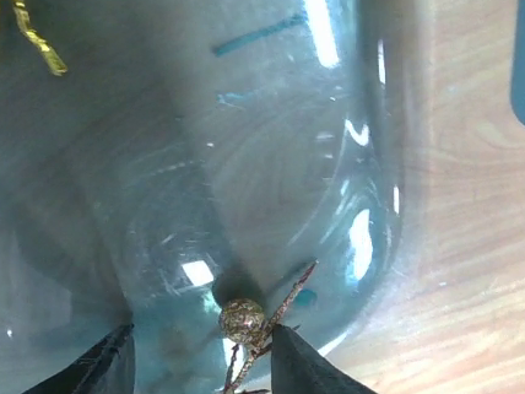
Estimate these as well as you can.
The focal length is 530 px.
Measured against the claw, the gold ornament sprig at x=247, y=330 lies right.
